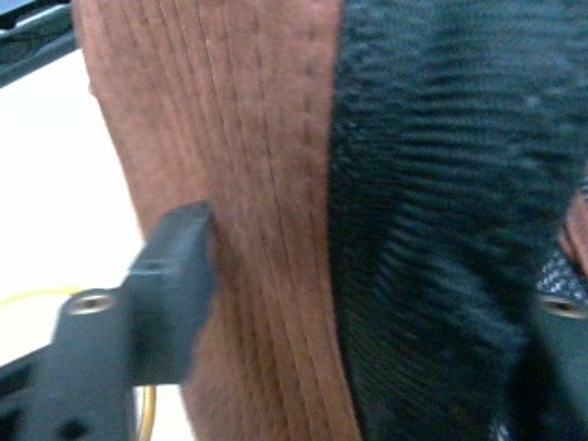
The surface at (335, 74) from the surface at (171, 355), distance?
6.0 cm
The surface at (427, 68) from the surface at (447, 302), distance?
3.6 cm
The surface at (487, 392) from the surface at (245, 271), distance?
5.6 cm
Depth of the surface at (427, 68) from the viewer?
6.0 cm
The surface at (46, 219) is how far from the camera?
28.2 cm
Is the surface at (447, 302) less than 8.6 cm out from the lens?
yes
